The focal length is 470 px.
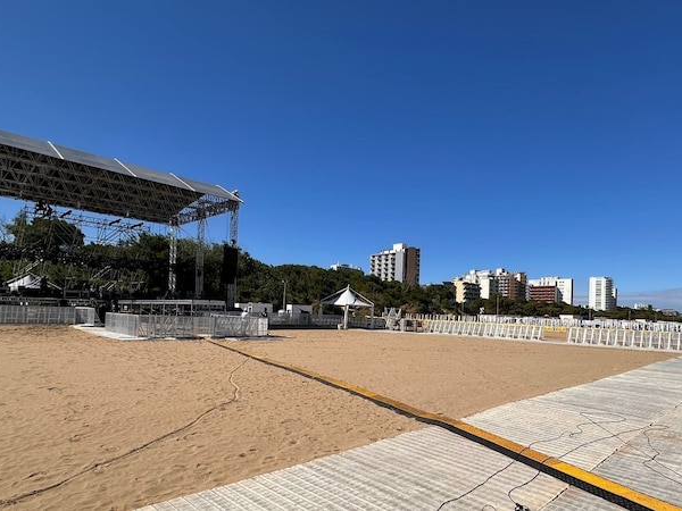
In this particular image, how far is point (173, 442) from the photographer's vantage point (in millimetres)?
5511

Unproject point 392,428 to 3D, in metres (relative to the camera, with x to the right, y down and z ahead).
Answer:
(0.69, 2.33, 6.40)

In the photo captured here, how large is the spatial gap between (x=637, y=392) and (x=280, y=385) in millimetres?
7335

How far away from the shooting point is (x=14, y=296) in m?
30.1

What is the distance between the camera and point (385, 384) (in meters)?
10.3

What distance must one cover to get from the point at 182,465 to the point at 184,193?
120ft

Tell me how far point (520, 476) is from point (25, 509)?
4.24m

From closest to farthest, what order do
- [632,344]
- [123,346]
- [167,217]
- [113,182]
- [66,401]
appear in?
[66,401]
[123,346]
[632,344]
[113,182]
[167,217]

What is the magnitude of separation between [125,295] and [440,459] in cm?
3763

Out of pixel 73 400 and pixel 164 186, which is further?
pixel 164 186

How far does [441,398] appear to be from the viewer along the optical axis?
29.0 feet

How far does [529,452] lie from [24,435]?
5.88m

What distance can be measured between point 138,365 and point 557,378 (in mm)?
10670

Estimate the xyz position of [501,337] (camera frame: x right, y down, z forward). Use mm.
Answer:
(10427, 5379, 31376)

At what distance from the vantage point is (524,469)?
4754 mm

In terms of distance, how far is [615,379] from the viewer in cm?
1195

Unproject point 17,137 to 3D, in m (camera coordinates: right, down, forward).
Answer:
(-20.47, -7.43, 29.18)

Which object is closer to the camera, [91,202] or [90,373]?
[90,373]

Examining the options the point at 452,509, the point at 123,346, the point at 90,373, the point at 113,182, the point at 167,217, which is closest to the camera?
the point at 452,509

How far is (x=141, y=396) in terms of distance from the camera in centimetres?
807

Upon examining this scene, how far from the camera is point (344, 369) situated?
12.6m

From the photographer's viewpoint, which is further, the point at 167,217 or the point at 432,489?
the point at 167,217

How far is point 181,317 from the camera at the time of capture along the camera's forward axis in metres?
20.6
